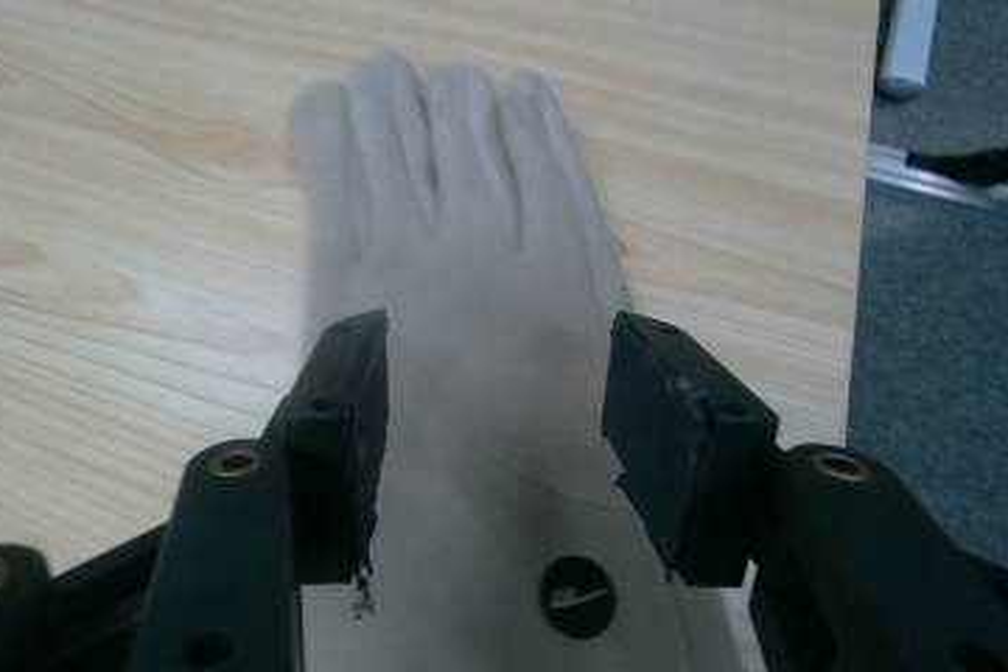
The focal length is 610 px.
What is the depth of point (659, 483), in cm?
8.2
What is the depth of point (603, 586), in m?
0.126
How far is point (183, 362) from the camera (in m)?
0.162
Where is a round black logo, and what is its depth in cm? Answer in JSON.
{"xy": [578, 595], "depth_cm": 12.5}
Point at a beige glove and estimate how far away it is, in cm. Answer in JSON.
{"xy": [463, 242], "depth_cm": 17.0}
